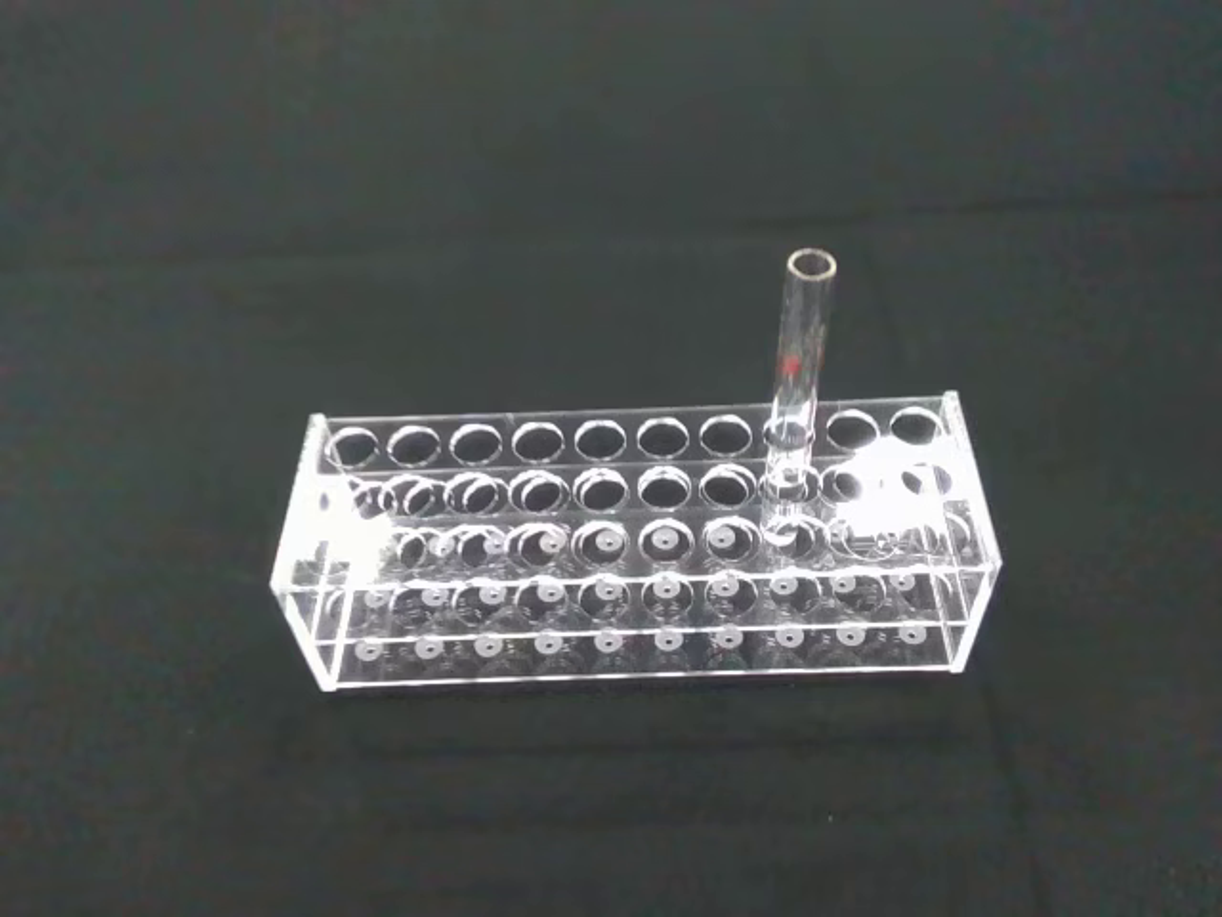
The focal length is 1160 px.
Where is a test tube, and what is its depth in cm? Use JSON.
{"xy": [808, 268], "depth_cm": 40.1}
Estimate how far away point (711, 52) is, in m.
0.736
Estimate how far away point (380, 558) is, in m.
0.430
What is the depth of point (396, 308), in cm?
59.7
